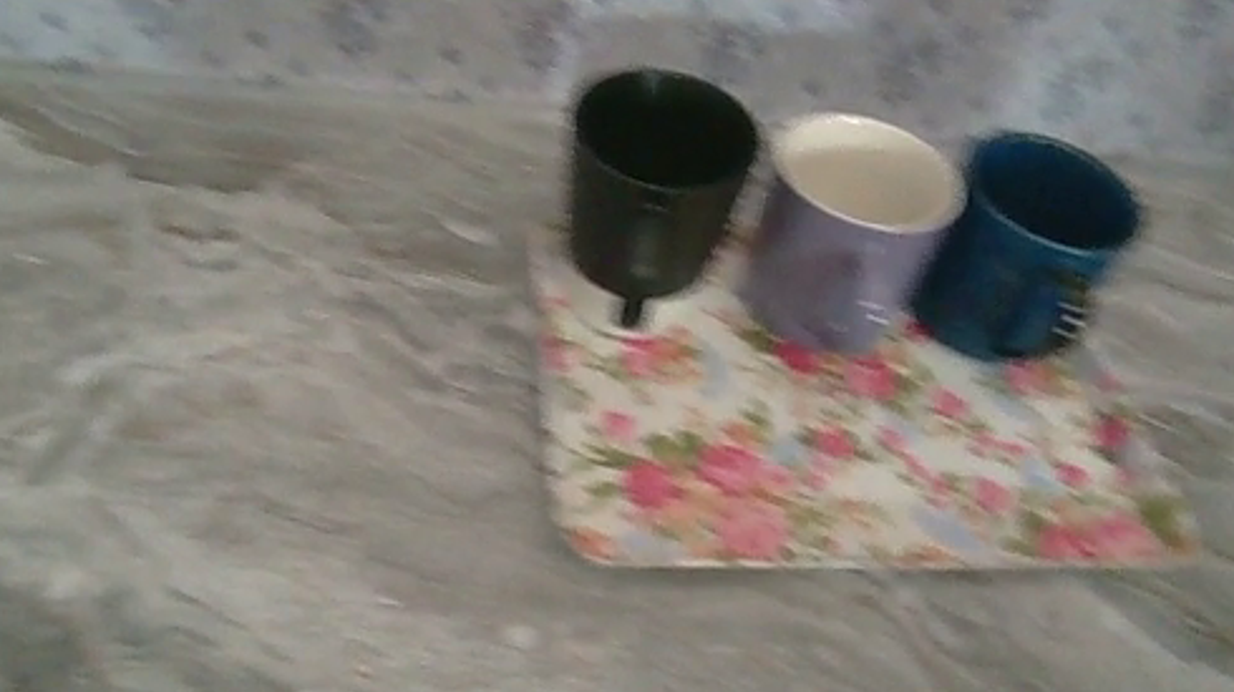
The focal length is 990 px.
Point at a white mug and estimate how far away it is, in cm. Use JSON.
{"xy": [854, 227], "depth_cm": 43.2}
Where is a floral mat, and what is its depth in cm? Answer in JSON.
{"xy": [854, 481], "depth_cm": 45.7}
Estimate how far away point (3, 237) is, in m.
0.484
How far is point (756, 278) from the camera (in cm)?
49.4
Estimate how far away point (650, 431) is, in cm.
45.9
